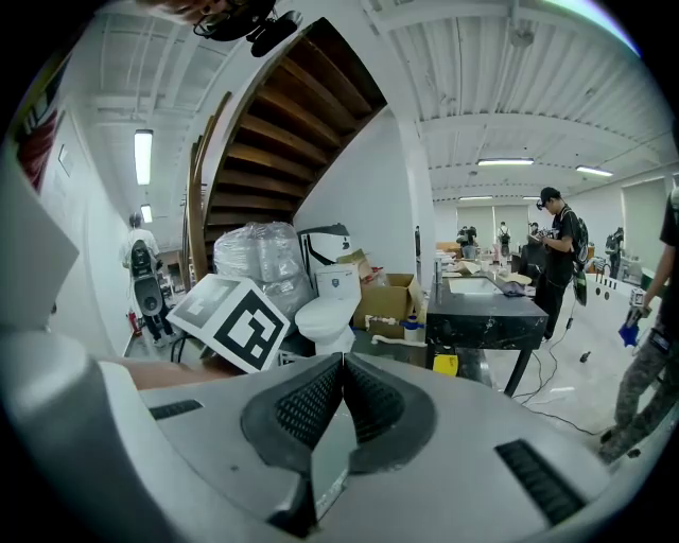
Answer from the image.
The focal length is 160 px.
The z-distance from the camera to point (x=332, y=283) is 1.41 m.
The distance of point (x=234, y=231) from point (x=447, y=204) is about 7.11 m.
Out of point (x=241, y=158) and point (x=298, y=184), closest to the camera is point (x=241, y=158).
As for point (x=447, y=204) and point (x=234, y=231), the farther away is point (x=447, y=204).
